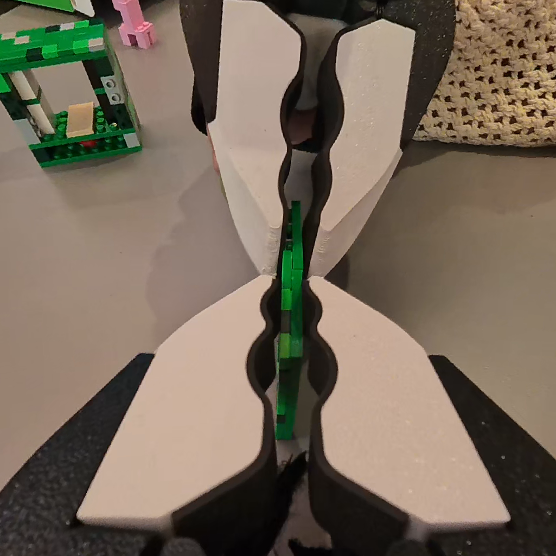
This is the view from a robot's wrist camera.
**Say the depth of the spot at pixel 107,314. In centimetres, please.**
~21.1 centimetres

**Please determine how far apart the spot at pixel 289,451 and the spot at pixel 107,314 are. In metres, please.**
~0.110 metres

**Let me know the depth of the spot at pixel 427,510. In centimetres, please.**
~6.1 centimetres

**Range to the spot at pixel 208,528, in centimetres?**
~6.4 centimetres

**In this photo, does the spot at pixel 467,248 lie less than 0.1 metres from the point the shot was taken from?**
No

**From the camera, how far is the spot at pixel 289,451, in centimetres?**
~16.2 centimetres

